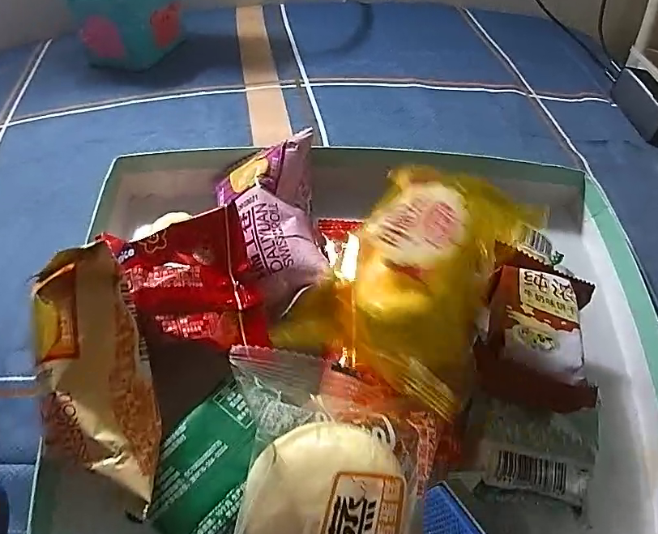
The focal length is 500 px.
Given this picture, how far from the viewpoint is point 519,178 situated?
11.38 inches

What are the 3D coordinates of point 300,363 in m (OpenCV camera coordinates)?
(-0.009, 0.031, 0.159)

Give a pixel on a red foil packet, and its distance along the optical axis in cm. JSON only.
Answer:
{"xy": [194, 280], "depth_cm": 19.2}

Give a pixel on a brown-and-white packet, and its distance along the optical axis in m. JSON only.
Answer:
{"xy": [539, 322], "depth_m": 0.191}

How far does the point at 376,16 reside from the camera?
0.45 meters

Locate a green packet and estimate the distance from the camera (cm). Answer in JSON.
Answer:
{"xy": [202, 467], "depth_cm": 16.5}

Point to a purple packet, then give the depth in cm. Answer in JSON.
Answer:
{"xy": [275, 224], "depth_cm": 21.4}

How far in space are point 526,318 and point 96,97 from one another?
0.34 m

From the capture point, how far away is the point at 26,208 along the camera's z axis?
0.27 m

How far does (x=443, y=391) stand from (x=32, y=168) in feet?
0.96

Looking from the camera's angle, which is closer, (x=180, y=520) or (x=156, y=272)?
(x=180, y=520)

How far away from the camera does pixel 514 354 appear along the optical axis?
17.8 cm

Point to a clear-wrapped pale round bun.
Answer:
(323, 511)

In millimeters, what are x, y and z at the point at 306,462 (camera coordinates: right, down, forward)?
(-5, 58, 141)

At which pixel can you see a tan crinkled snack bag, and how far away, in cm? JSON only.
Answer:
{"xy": [96, 361], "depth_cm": 15.3}

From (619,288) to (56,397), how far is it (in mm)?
287

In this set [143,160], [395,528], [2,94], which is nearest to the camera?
[395,528]

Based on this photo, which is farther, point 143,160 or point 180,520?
point 143,160

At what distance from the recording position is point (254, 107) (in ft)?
1.11

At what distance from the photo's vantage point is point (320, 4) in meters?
0.46

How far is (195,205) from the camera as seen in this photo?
27.4cm

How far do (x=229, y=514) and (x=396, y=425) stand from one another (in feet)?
0.22

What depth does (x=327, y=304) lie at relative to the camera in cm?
18.5
